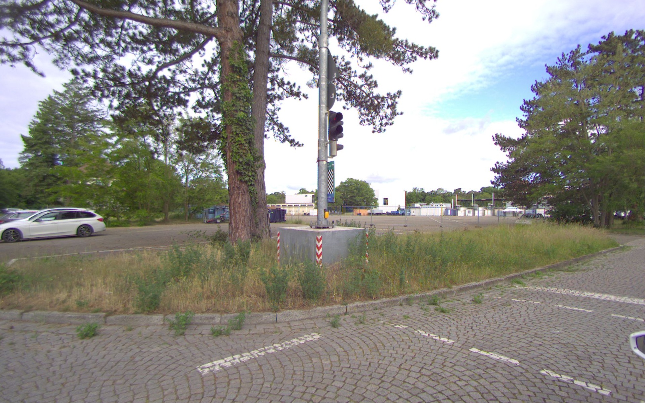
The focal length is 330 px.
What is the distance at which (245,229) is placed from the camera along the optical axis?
923 cm

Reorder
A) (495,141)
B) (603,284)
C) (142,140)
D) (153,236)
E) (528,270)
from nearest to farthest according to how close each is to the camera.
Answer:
(603,284) < (528,270) < (153,236) < (142,140) < (495,141)

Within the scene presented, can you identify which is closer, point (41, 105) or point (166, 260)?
point (166, 260)

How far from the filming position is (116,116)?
1337cm

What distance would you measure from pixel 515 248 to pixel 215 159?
27.0 metres

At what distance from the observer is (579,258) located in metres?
11.8

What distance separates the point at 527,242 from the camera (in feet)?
35.9

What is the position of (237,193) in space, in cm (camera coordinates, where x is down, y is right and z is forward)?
(-28, -240, 907)

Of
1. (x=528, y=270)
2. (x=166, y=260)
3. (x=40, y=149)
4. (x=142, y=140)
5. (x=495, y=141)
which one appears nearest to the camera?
(x=166, y=260)

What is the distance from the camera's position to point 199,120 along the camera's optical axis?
1328 cm

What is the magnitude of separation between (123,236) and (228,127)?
35.4 ft

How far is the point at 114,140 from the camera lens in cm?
2657

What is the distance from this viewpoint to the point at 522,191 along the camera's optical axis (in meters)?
37.9

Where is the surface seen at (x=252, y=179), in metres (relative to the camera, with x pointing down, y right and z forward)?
(-0.74, -2.28, 10.45)

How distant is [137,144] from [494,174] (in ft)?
124

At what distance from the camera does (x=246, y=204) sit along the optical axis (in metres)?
9.19

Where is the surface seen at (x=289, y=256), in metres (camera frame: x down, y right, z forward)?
(0.99, -0.69, 6.45)

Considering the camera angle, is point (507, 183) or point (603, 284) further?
point (507, 183)

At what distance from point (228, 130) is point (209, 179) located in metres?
20.4

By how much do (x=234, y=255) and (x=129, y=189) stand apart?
2515cm

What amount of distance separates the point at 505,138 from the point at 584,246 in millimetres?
31209

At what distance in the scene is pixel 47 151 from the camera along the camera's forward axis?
232 feet

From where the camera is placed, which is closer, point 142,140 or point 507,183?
point 142,140
